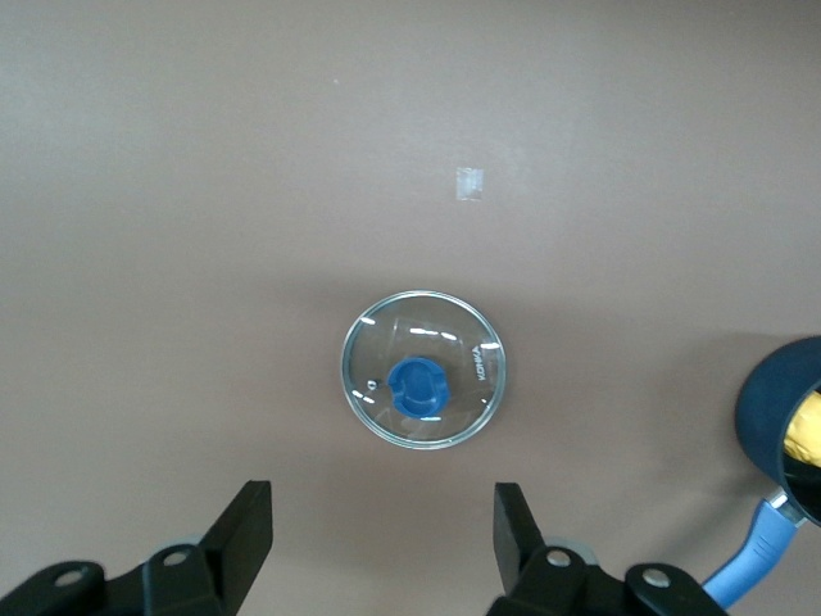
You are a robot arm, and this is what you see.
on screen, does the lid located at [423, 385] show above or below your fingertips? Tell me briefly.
The lid located at [423, 385] appears above the fingertips in the image.

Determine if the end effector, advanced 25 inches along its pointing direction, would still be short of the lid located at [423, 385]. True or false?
False.

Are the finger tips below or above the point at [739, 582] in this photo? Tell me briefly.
The finger tips appear above the point at [739, 582] in the photo.

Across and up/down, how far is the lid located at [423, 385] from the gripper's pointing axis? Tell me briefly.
You'd move 0.7 inches right and 1.2 inches down.

